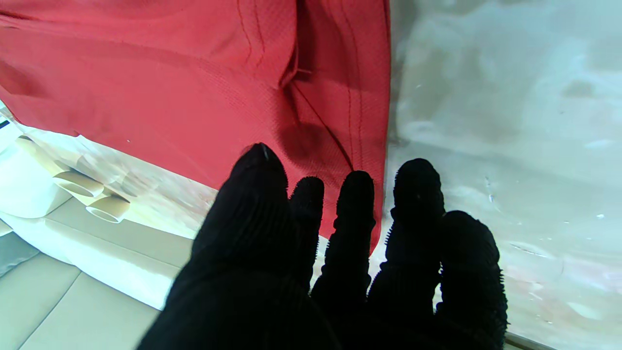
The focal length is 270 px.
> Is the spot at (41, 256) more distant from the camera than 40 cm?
yes
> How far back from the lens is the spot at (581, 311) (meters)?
0.17
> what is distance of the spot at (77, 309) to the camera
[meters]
0.53
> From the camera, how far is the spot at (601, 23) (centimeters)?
7
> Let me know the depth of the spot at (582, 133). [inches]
4
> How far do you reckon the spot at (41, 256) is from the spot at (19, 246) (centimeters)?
8
